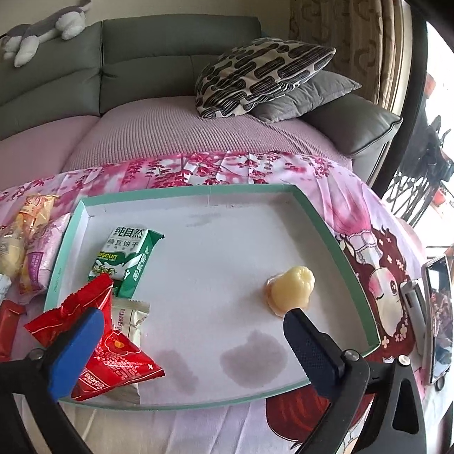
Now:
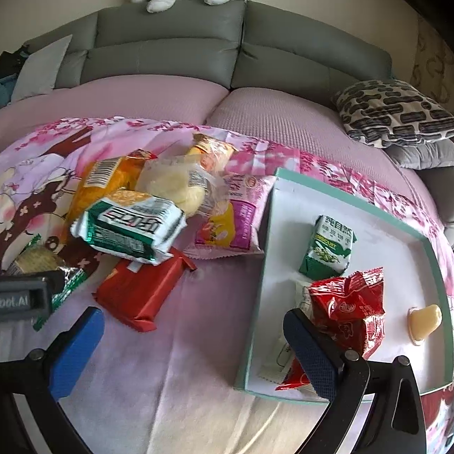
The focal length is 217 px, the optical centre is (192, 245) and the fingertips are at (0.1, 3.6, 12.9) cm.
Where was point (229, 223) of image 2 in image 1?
[26, 274]
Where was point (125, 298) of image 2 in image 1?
out of view
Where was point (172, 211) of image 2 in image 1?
out of view
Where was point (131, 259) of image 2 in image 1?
out of view
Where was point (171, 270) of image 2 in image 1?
[3, 318]
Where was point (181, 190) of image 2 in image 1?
[0, 260]
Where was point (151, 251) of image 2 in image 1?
out of view
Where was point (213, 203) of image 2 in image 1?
[24, 260]
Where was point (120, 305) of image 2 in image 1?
out of view
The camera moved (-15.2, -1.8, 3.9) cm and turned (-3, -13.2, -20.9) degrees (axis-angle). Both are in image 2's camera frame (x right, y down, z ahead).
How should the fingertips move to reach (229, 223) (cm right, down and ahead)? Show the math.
In image 1: (26, 274)
Lens distortion: too large to triangulate
Estimated depth ≈ 16.8 cm
Right of the camera = (x − centre x) × depth / focal length = (229 − 192) × 16.8 / 217 = 2.9 cm
Down from the camera = (y − centre y) × depth / focal length = (223 − 245) × 16.8 / 217 = -1.7 cm
Offset = (right, down, depth) − fingertips = (2.9, -1.7, 16.8) − (0.1, 3.6, 12.9) = (2.8, -5.3, 3.9) cm
Between the fingers? no
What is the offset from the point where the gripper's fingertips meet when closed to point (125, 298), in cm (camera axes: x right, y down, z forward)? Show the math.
In image 1: out of view, so can't triangulate
Estimated depth ≈ 13.9 cm
Right of the camera ≈ -4.5 cm
Down from the camera ≈ 3.6 cm
Offset = (right, down, depth) − fingertips = (-4.5, 3.6, 13.9) − (0.1, 3.6, 12.9) = (-4.6, 0.0, 1.0) cm
Between the fingers? maybe
